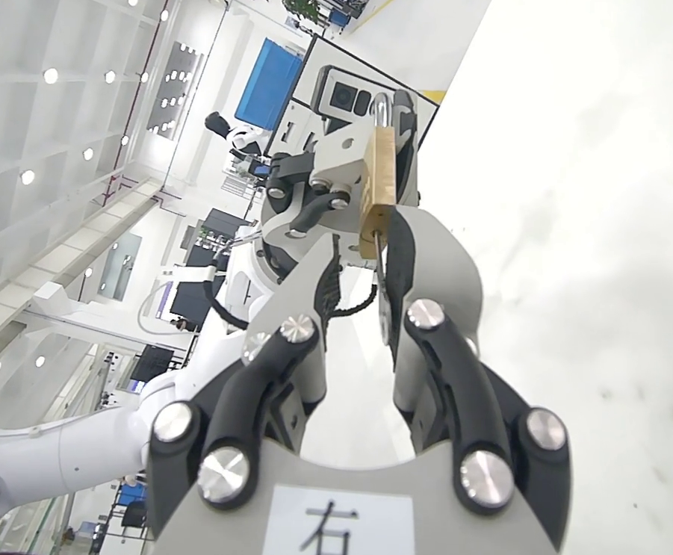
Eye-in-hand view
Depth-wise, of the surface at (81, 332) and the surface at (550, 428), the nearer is the surface at (550, 428).
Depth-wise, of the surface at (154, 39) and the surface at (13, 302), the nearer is the surface at (13, 302).
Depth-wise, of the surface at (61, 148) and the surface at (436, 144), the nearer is the surface at (436, 144).
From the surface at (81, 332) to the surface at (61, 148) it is 8 feet.
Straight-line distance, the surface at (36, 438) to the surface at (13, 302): 16 feet.
